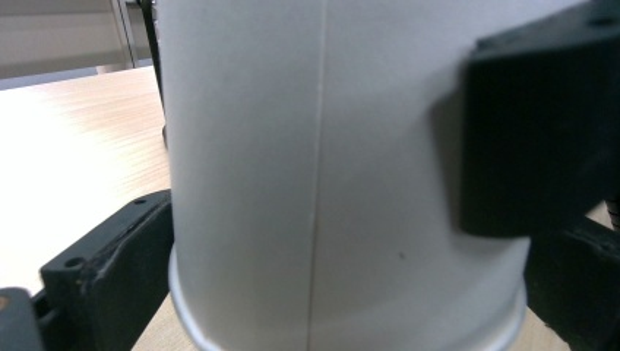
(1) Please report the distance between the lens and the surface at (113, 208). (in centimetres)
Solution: 22.1
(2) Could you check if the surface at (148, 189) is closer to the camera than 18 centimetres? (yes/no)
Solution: No
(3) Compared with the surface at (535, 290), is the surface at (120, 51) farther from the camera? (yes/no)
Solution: Yes
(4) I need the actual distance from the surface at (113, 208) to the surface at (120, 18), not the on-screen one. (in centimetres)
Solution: 160.7
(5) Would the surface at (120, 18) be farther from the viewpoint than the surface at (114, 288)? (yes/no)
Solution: Yes
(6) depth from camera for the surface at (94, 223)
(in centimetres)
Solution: 20.8
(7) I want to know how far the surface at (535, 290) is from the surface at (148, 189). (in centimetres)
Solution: 24.4
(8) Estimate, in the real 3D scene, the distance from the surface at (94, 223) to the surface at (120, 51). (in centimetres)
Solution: 165.8
